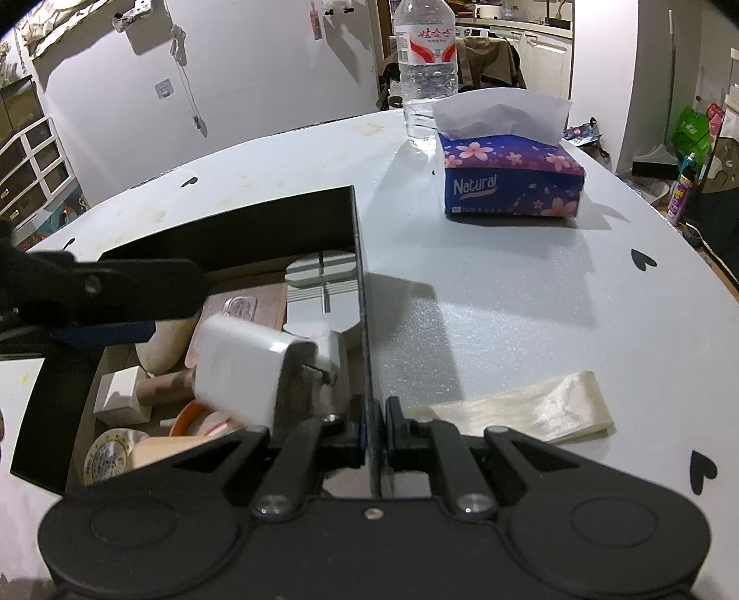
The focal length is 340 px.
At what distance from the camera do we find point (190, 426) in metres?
0.17

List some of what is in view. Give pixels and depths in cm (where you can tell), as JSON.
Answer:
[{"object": "cream strip", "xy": [522, 409], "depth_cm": 15.4}, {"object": "tape roll", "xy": [109, 455], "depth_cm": 13.9}, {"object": "white cube", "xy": [123, 397], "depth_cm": 16.1}, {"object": "blue tissue box", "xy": [508, 185], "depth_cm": 23.3}, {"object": "charger", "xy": [240, 365], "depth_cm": 11.5}, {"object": "water bottle", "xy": [427, 69]}]

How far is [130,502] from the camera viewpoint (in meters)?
0.05

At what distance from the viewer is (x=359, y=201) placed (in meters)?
0.30

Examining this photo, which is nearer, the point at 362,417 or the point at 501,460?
the point at 501,460

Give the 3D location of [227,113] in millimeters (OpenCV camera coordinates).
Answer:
(-461, -638, 847)

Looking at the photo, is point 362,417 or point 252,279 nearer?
point 362,417

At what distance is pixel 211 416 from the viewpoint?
17.2 cm

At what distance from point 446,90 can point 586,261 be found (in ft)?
0.78

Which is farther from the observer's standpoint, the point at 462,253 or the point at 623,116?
the point at 623,116

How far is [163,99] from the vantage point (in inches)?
29.38

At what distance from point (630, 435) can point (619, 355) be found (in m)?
0.05

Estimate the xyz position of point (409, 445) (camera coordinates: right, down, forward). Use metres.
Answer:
(0.008, 0.032, 0.085)

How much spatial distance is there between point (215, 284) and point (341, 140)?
291 mm

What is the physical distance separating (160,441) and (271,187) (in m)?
0.30

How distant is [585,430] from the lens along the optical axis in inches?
5.45

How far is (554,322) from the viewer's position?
0.19 meters

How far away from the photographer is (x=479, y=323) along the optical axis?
196 mm
